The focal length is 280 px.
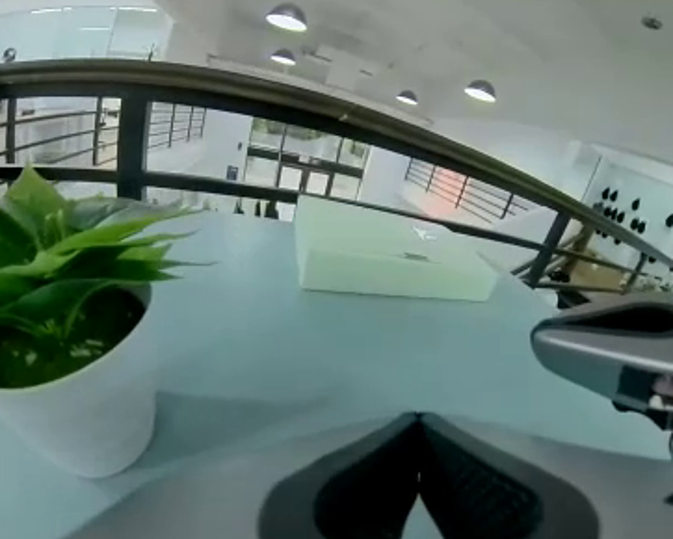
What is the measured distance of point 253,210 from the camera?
307.44 inches

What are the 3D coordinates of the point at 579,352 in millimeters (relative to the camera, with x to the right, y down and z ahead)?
(125, 45, 108)

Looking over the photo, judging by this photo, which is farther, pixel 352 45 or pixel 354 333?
pixel 352 45

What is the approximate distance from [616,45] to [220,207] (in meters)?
8.751

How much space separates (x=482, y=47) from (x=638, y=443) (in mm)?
5980

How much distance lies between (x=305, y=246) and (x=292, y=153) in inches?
311.67

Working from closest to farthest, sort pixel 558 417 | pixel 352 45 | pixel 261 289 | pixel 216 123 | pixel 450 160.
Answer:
pixel 558 417 < pixel 261 289 < pixel 450 160 < pixel 352 45 < pixel 216 123

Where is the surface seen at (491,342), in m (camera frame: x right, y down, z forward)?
(0.203, 0.100, 0.326)

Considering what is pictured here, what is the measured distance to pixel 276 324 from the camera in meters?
0.297

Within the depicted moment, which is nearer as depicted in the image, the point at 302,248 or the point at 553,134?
the point at 302,248

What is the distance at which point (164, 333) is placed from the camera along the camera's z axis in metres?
0.253

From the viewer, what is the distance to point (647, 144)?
6.449ft

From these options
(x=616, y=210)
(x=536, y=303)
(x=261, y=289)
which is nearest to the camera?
(x=261, y=289)

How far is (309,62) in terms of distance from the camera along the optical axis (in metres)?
5.627

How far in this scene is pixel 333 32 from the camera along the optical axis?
16.185 feet

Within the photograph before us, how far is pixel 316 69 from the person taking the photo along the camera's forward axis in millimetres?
5803

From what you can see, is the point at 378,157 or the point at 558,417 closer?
the point at 558,417

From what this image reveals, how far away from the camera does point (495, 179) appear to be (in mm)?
731

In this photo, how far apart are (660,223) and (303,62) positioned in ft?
26.041

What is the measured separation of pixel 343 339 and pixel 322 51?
687.2cm

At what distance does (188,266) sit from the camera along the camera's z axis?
356 millimetres

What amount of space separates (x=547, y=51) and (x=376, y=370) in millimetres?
5561

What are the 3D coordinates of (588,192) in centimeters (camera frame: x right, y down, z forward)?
(475.0, -157.8, 389.6)
